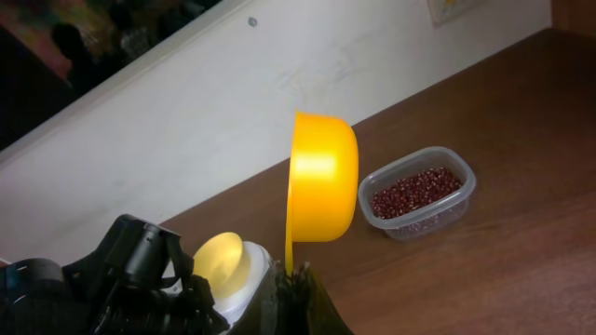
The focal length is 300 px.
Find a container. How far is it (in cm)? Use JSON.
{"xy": [426, 219], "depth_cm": 42.8}
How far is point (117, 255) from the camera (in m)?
0.305
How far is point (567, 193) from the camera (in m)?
0.406
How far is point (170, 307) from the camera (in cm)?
35.0
